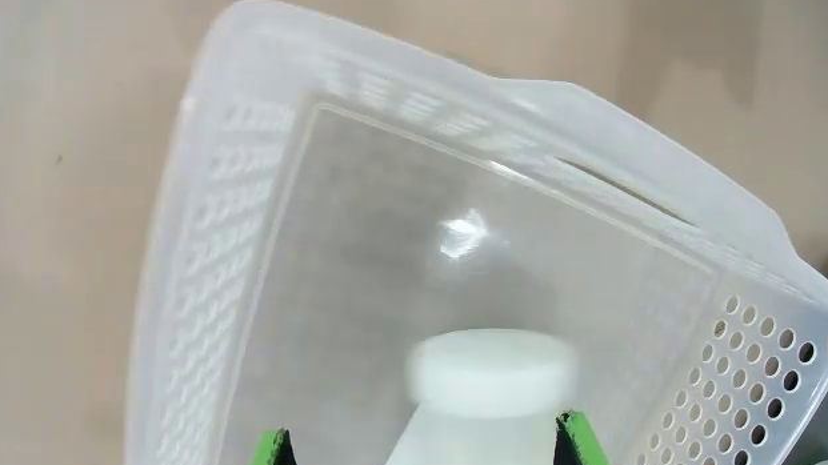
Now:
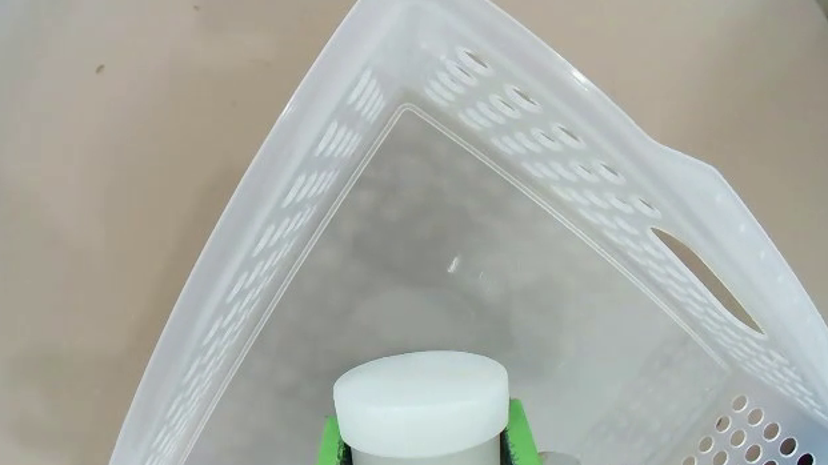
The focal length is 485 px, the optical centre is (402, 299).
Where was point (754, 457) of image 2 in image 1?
[755, 357]
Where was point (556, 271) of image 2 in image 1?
[503, 217]
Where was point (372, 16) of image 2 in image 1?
[221, 55]
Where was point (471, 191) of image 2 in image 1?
[400, 164]
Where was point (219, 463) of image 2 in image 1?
out of view
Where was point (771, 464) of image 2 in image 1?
[773, 360]
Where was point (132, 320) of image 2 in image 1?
hidden
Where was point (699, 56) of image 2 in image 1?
out of view
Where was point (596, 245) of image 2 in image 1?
[536, 184]
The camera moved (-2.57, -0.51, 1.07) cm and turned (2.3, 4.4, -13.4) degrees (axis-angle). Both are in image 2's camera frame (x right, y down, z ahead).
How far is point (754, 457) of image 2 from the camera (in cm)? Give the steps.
Match in image 1: (755, 357)
Lens distortion: too large to triangulate
Depth by eye ≈ 15.7 cm
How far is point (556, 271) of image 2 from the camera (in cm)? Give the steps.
Match in image 1: (503, 217)
Lens distortion: small
Corrected for the turn = (503, 217) rotated by (-2.3, -4.4, 13.4) degrees = (478, 259)
Shift in x = 478 - 556 = -78 px
Pixels from centre = 478 - 402 = 76 px
Depth = (focal length * move right - pixels from centre * move ahead) / shift = (485 * (-2.57) - 76 * 1.07) / (-78) = (-1246.45 - 81.32) / (-78) = -1327.77 / (-78) = 17.0 cm
